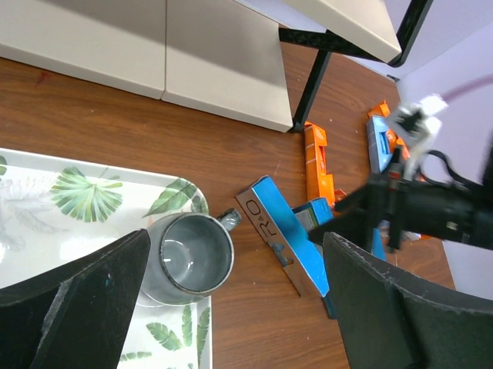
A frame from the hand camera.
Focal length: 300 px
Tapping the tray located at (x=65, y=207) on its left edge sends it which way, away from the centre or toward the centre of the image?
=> toward the centre
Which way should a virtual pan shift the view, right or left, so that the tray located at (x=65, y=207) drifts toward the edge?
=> right
